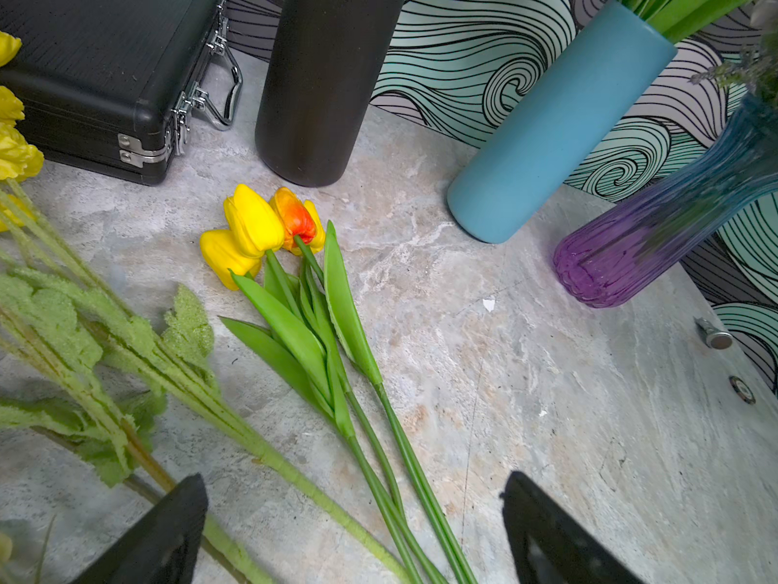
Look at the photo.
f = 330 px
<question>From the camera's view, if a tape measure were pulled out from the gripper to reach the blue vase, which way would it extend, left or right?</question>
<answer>right</answer>
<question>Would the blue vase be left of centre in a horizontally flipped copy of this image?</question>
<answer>yes</answer>
